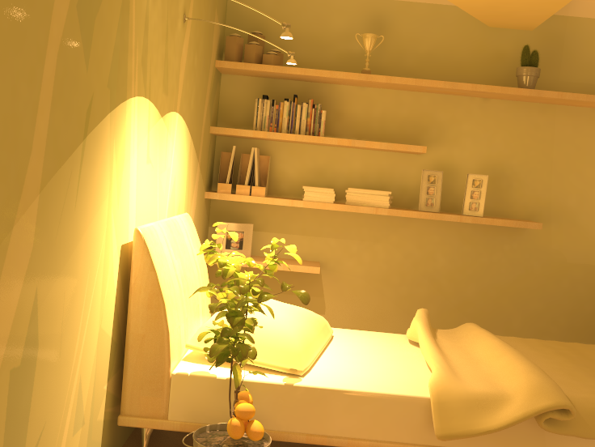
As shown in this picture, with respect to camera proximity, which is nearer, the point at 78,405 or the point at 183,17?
the point at 78,405

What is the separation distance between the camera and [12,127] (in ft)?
5.09

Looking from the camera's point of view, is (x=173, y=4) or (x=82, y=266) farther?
(x=173, y=4)

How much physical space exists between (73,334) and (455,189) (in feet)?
10.3

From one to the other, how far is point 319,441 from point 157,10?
1.73 meters

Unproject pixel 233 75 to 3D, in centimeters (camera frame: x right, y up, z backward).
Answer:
(-42, 96, -467)

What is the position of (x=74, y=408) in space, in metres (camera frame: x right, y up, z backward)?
(-0.68, -0.56, -2.17)

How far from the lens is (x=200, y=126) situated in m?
4.04

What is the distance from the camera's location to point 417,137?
4.67m

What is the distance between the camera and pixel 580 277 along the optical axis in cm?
470

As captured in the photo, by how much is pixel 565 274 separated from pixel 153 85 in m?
3.13

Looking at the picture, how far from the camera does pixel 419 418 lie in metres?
2.57

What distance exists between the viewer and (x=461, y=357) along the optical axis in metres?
3.05

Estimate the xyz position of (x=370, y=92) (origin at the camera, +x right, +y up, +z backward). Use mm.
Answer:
(475, 847, -4658)

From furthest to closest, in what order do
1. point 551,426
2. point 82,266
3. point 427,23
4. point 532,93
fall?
point 427,23 → point 532,93 → point 551,426 → point 82,266

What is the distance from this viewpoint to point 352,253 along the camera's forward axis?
15.5 feet

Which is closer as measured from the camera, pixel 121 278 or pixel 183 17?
pixel 121 278

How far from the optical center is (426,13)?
15.1 feet

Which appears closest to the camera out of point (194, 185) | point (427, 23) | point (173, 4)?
point (173, 4)

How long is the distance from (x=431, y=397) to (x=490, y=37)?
286 cm

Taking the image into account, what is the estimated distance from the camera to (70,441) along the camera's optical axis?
7.09 feet

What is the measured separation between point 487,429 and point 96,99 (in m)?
1.67

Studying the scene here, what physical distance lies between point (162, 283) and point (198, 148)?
1.56m
